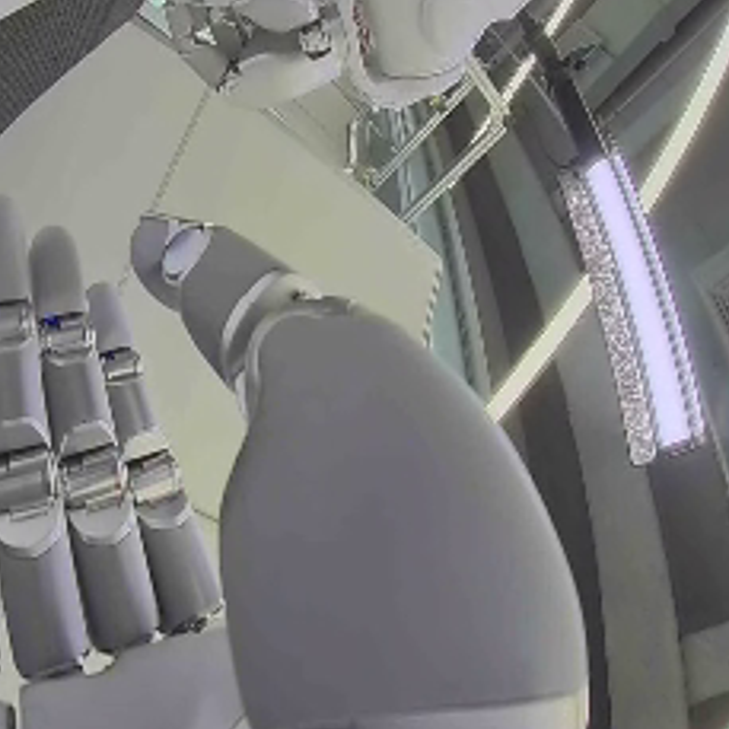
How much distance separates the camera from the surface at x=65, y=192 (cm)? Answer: 93.5 cm
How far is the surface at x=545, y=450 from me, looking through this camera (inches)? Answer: 84.6 in
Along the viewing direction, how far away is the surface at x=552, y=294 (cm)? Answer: 242.8 cm
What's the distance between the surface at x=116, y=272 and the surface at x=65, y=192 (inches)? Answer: 9.7 in
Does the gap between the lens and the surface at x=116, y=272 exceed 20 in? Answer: yes
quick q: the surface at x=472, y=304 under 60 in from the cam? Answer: no
